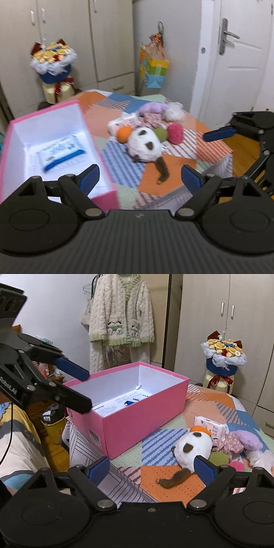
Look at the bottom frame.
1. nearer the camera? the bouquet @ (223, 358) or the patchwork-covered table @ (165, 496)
The patchwork-covered table is nearer.
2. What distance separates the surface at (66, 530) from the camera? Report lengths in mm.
38 mm from the camera.
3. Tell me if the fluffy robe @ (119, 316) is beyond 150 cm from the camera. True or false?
False
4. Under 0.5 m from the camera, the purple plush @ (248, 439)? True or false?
True
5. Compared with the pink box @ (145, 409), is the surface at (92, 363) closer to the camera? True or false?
False
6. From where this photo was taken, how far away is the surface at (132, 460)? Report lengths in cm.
Roughly 31.5 cm from the viewpoint.
